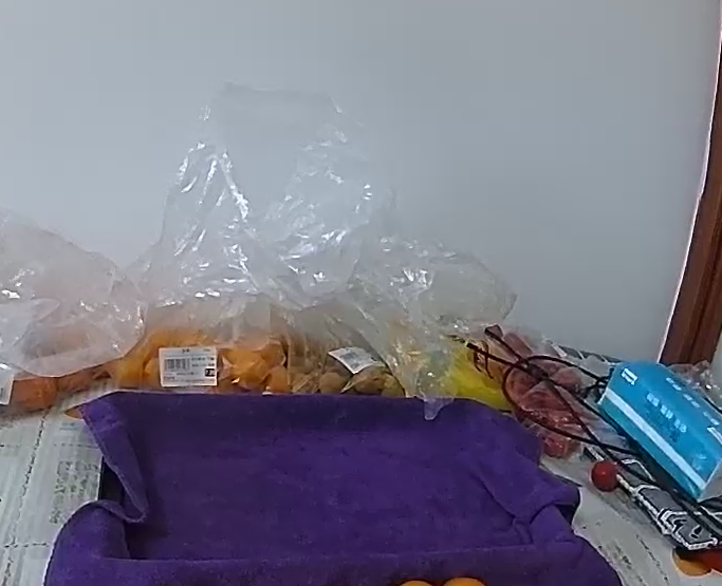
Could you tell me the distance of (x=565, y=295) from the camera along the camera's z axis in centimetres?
80.7

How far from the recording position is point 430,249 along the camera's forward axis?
47.5 centimetres

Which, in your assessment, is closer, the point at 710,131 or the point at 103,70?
the point at 103,70

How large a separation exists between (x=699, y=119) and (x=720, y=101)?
0.042 m

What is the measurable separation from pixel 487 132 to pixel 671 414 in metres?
0.353

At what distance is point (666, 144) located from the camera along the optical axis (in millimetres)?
768

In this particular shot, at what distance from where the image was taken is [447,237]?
0.741m

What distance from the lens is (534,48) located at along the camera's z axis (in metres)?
0.690

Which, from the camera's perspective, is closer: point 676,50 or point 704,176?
point 676,50

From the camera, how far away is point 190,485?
0.460 meters

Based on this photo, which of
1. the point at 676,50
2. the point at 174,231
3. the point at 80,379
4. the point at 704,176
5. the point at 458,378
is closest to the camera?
the point at 174,231

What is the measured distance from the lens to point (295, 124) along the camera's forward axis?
54.9 cm

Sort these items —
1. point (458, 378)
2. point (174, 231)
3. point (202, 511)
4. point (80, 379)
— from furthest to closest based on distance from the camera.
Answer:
point (458, 378) → point (80, 379) → point (174, 231) → point (202, 511)

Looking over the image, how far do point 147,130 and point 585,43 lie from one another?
0.501 meters

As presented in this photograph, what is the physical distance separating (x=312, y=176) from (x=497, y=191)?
0.882 feet

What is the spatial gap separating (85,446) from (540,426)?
0.420m

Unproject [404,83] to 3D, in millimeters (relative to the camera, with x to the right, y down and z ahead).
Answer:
(52, -224, 671)

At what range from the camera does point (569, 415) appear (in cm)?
61.4

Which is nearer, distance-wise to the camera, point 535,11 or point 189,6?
point 189,6

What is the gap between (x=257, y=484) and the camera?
47.6 cm

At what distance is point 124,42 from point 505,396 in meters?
0.507

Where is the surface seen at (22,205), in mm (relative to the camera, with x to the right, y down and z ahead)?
(-343, -105, 609)

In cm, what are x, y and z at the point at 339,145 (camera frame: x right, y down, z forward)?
(-1.5, -13.3, 57.5)
